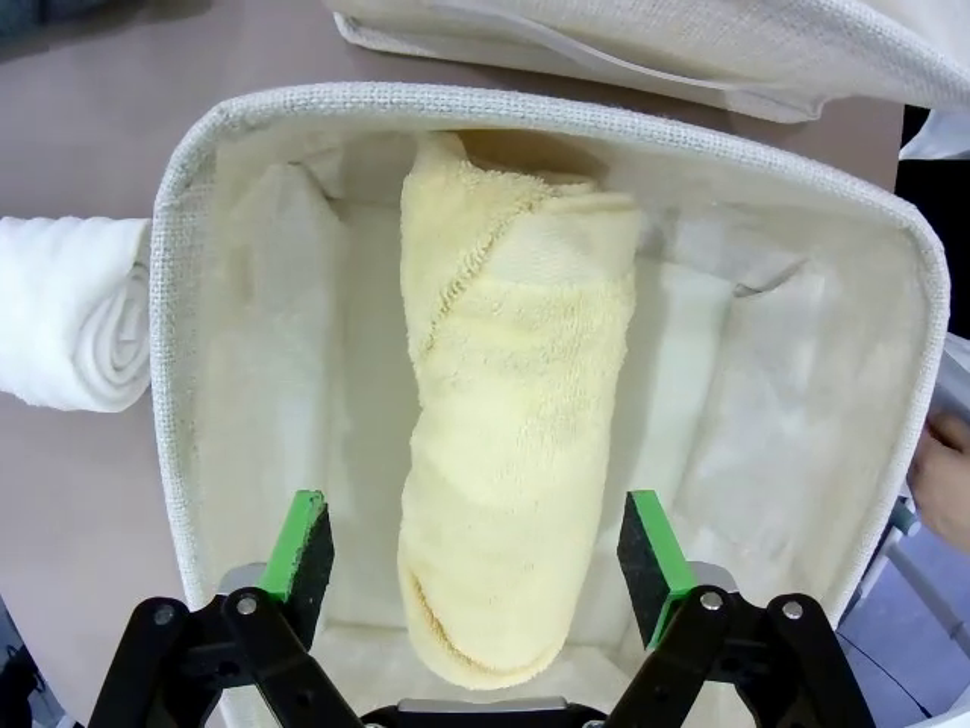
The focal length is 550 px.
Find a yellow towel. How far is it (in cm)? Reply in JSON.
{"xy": [508, 411], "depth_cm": 15.8}
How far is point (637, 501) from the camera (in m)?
0.14
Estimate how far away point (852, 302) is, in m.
0.17
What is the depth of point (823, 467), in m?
0.19
